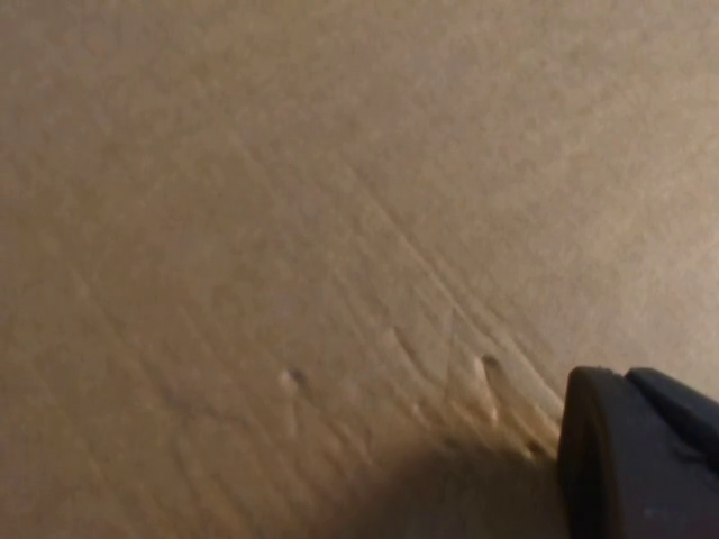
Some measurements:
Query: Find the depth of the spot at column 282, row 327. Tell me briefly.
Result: 3.3 in or so.
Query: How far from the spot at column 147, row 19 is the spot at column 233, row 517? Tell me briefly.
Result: I'd say 2.8 in.
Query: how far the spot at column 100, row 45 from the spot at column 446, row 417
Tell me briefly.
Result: Estimated: 2.7 in.
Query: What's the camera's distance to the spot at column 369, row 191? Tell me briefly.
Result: The depth is 3.8 in.
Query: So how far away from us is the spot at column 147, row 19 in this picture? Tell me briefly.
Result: Close to 4.0 in.
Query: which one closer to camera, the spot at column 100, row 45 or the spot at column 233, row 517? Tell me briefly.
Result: The nearer one is the spot at column 233, row 517.
